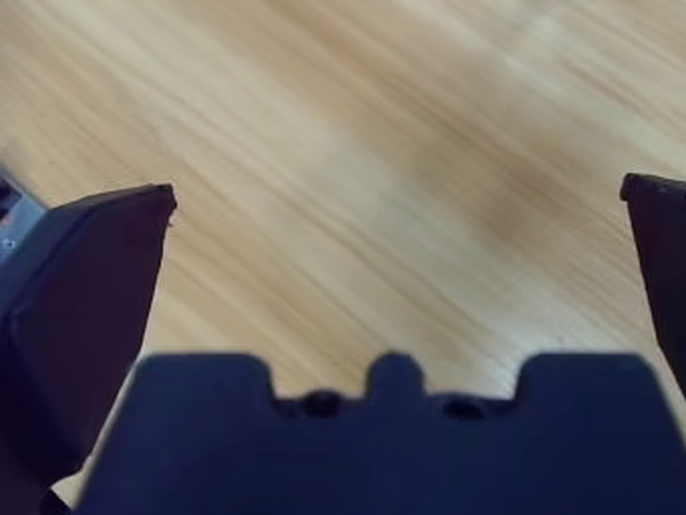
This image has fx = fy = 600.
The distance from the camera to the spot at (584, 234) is 296 millimeters.
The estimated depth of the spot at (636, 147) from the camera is 294 millimeters.
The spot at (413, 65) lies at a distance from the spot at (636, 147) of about 127 millimeters.
